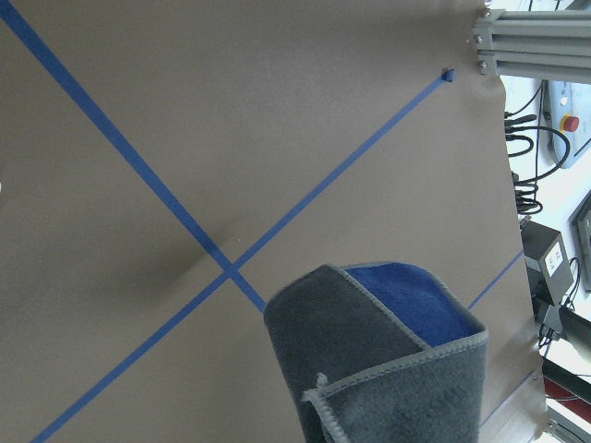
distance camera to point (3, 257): 30.2 cm.
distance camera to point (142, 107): 31.9 cm.
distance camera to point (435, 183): 54.8 cm.
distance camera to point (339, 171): 45.0 cm.
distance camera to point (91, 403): 38.5 cm.
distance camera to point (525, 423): 115.7 cm.
